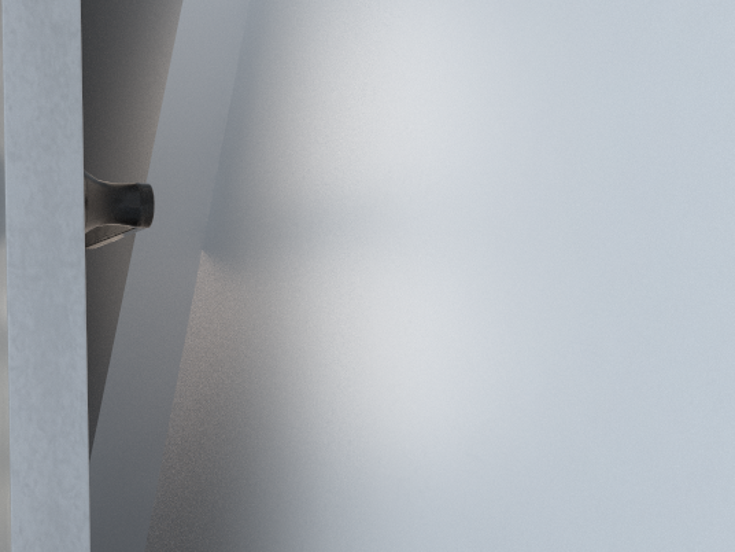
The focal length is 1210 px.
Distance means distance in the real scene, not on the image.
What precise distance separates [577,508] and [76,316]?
1.04ft

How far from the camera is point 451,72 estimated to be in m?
0.60

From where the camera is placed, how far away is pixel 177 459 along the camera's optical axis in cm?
101

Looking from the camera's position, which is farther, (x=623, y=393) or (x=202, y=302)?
(x=202, y=302)

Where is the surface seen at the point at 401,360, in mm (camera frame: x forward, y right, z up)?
(643, 18, -45)

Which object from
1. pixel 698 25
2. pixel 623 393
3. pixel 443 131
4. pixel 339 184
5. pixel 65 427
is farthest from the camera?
pixel 339 184

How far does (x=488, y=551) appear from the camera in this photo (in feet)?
1.83

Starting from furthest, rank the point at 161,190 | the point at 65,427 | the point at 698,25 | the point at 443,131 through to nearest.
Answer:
the point at 161,190 → the point at 65,427 → the point at 443,131 → the point at 698,25

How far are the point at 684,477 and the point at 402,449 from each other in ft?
0.76

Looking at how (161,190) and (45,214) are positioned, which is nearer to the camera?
(45,214)

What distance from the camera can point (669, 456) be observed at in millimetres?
438

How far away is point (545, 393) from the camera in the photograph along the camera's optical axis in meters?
0.52

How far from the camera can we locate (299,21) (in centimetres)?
78

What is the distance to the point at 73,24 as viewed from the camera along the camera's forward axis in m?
0.69

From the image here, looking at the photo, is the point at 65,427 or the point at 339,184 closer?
the point at 65,427

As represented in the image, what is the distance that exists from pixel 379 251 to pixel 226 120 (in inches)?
10.9

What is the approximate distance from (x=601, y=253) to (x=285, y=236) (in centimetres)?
35

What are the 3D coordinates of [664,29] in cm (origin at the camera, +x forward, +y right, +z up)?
(45, 11, 9)

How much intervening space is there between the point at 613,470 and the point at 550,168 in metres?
0.13

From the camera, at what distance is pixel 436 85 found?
613mm

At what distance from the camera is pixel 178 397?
101 cm

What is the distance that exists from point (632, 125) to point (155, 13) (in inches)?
19.9

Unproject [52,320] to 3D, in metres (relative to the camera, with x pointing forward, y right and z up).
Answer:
(0.68, -0.17, -0.02)
